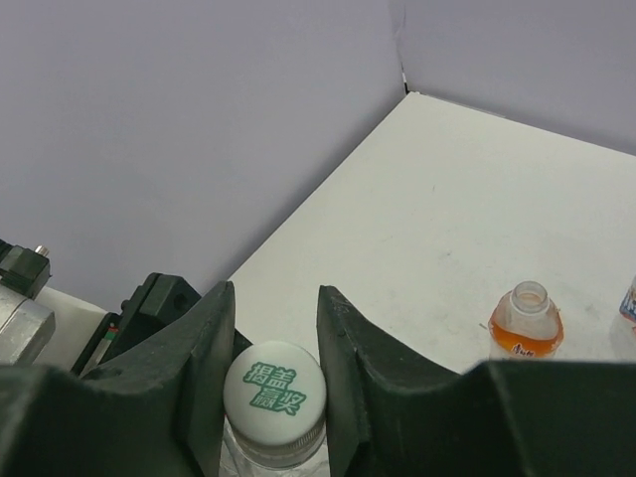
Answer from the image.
Does moving the labelled bottle near (x=525, y=322) a short way to the right in the image take it farther from the white cap near (x=273, y=390)?
A. yes
B. no
A
After flipping this image so left swaps with right, is the labelled bottle near (x=525, y=322) on the left or right?
A. right
B. left
B
If the arm drove the camera straight at either of the labelled bottle near (x=525, y=322) or the white cap near (x=273, y=390) at the same speed, which would leave more time to stop before impact?
A. the labelled bottle
B. the white cap
A
